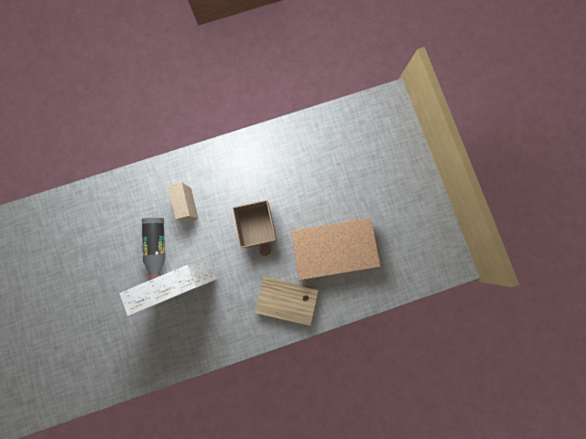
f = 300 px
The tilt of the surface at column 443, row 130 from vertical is 1 degree.
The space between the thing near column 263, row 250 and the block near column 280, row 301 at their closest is 2 in.
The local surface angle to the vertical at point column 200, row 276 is 0 degrees.
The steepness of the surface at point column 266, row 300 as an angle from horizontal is 0 degrees.
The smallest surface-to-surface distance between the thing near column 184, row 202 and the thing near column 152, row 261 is 2 in.
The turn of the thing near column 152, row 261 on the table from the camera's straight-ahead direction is 9 degrees.
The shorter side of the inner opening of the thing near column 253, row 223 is 4 in.
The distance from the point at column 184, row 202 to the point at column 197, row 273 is 8 in.
